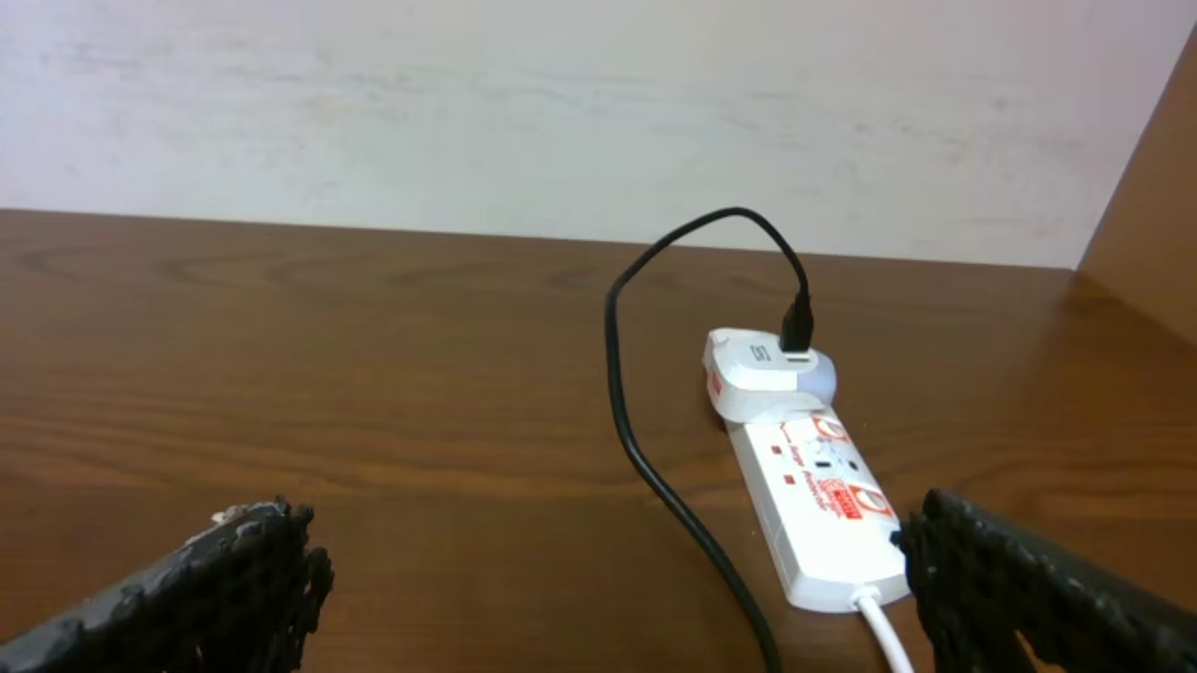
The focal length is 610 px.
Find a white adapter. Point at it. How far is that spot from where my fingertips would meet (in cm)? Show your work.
Where the fingertips would meet: pixel (591, 556), depth ≈ 9.5 cm
White adapter: pixel (825, 513), depth ≈ 29.3 cm
Forward = object depth − fingertip depth = 29.3 − 9.5 = 19.8 cm
Right of the fingertips ≈ 11.3 cm
Down from the fingertips ≈ 5.2 cm
Total distance = √(forward² + right² + down²) = √(19.8² + 11.3² + 5.2²) = 23.4 cm
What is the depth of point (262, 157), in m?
0.57
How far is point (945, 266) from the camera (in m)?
0.64
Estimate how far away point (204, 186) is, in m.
0.58
